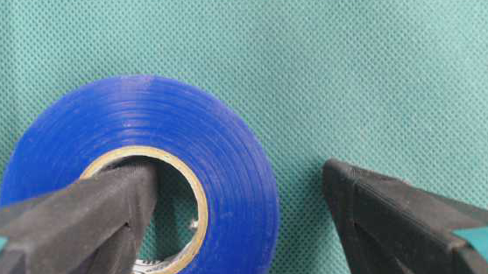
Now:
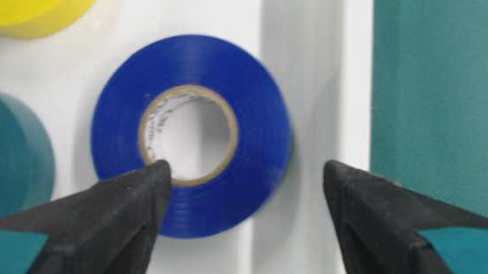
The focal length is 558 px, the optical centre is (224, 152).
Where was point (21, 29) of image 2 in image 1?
out of view
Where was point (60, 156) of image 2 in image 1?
out of view
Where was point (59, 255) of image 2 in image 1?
on the gripper
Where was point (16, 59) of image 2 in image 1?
out of view
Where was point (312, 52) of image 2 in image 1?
out of view
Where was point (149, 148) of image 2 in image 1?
out of view
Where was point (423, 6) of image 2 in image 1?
out of view
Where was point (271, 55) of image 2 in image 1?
out of view
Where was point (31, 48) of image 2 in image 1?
out of view
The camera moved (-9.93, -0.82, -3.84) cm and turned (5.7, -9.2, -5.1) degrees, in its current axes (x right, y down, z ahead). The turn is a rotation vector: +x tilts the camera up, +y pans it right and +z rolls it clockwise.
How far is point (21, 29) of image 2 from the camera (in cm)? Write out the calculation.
In image 1: out of view, so can't triangulate
Estimated depth ≈ 22.6 cm
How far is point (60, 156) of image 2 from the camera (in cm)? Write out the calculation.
In image 1: out of view, so can't triangulate
Estimated depth ≈ 23.3 cm
